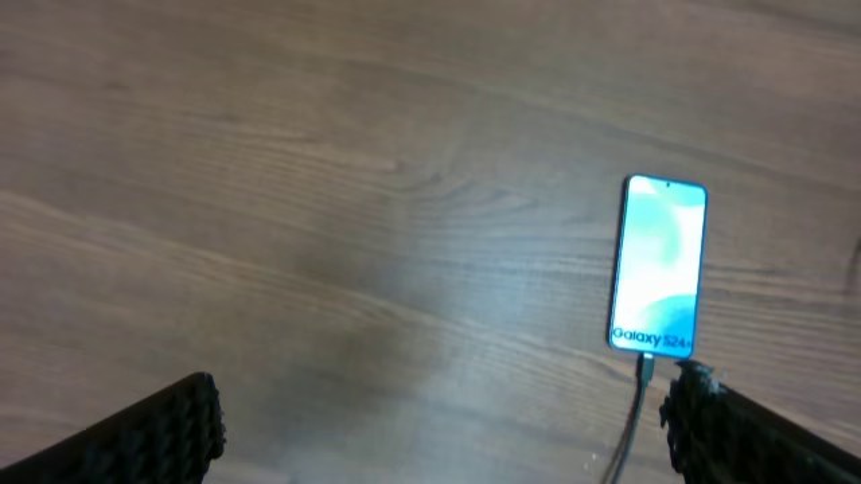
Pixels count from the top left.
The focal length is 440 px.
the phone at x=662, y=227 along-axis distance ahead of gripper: 28 cm
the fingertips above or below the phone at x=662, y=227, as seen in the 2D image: Below
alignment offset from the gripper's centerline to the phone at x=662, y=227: Right: 21 cm; down: 9 cm
